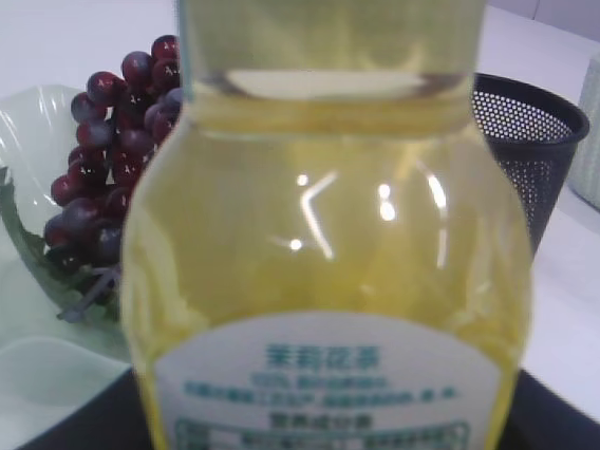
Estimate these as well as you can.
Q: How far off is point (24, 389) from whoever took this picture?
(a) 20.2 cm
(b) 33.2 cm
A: a
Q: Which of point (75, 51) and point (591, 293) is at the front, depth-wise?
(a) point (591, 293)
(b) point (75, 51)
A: a
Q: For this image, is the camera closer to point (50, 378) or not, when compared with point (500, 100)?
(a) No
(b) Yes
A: b
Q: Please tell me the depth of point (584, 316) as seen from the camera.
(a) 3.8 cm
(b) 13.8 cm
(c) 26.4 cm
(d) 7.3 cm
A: c
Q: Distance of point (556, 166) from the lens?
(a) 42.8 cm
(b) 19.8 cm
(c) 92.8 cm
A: b
